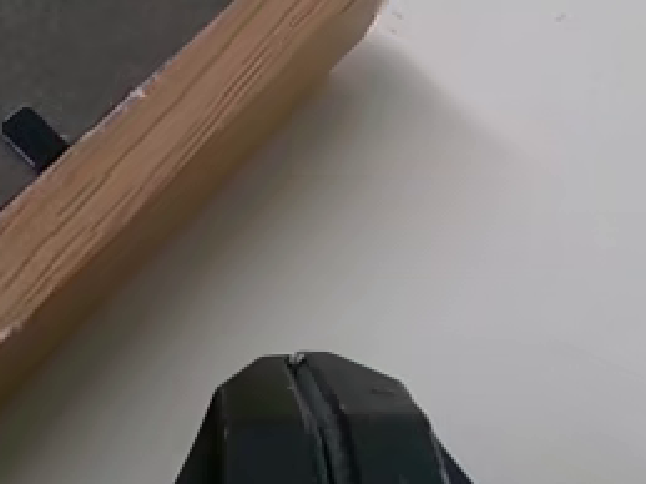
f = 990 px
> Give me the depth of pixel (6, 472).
Approximately 106 millimetres
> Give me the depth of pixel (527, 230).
Approximately 138 millimetres
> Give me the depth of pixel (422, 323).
Approximately 128 millimetres
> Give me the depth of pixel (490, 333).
Approximately 129 millimetres
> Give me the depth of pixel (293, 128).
Approximately 137 millimetres
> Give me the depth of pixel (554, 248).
Approximately 137 millimetres
